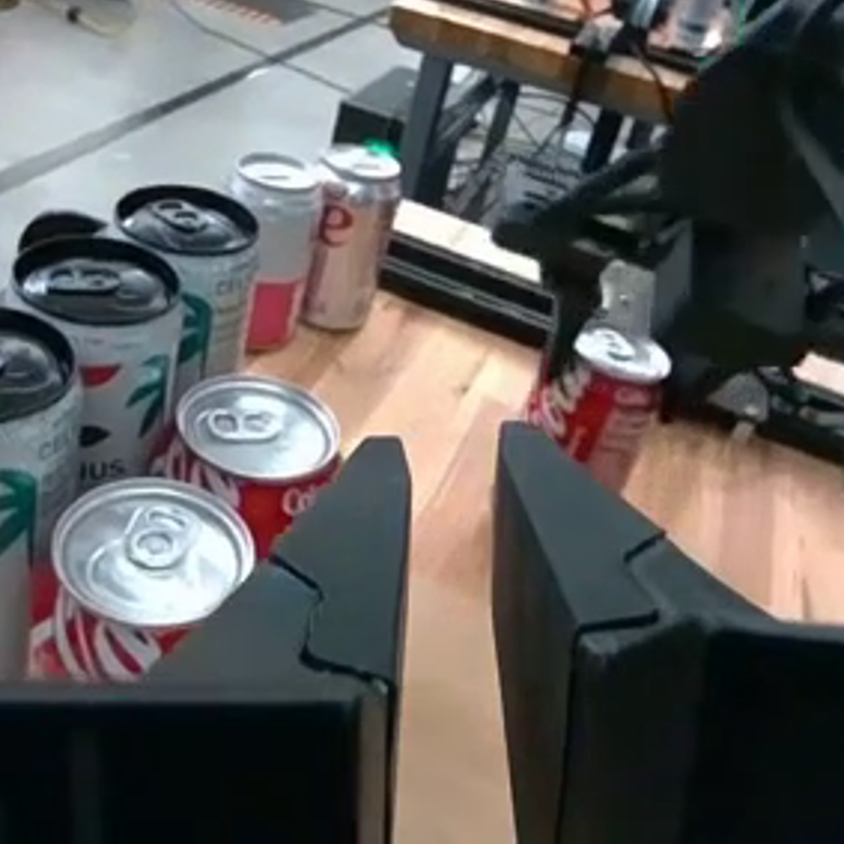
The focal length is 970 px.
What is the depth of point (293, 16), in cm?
460.8
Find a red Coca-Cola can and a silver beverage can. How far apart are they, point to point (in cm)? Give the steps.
Red Coca-Cola can: pixel (252, 445), depth ≈ 30.8 cm
Silver beverage can: pixel (359, 171), depth ≈ 65.0 cm
Gap in the image plane ≈ 14.6 cm
Depth gap = 65.0 - 30.8 = 34.2 cm
Straight-line distance = sqrt(gap in the image plane^2 + depth gap^2) = sqrt(14.6^2 + 34.2^2) = 37.2 cm
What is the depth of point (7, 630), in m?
0.280
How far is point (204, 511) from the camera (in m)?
0.274
